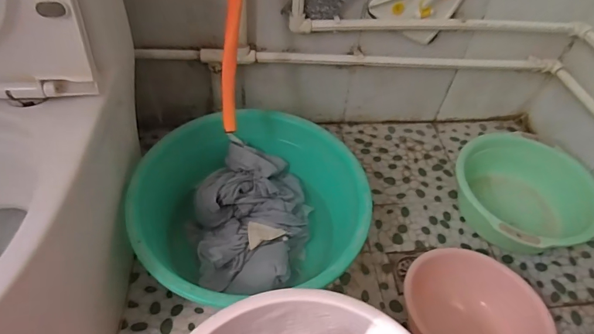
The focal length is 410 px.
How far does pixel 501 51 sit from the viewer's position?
100.4 centimetres

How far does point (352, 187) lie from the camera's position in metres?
0.81

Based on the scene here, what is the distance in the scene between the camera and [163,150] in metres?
0.84

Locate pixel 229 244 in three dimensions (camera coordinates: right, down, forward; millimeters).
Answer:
(-135, 155, 819)

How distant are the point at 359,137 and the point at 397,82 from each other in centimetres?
18.0

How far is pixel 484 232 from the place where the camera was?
98.9 cm

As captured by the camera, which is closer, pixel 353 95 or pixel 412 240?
pixel 412 240

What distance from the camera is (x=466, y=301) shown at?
0.85m

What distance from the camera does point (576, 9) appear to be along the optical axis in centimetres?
94.3

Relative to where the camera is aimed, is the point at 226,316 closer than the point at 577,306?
Yes

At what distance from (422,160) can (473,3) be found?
0.40 metres

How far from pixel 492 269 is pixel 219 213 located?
0.57 m

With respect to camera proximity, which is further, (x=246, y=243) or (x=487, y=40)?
(x=487, y=40)

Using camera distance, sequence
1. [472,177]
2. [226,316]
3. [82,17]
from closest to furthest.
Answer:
[226,316] < [82,17] < [472,177]

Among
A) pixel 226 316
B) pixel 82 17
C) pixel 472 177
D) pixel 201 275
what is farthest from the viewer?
pixel 472 177

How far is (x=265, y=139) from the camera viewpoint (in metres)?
0.96

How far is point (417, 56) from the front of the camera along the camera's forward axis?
39.06 inches

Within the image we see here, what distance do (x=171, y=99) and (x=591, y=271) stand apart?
107.5cm

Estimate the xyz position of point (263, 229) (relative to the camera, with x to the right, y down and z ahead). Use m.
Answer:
(-0.071, 0.133, 0.868)

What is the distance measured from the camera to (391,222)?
3.224ft

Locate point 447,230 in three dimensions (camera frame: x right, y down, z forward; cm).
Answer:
(36.2, 15.3, 98.2)

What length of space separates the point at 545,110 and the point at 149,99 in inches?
40.65

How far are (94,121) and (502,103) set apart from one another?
42.57 inches
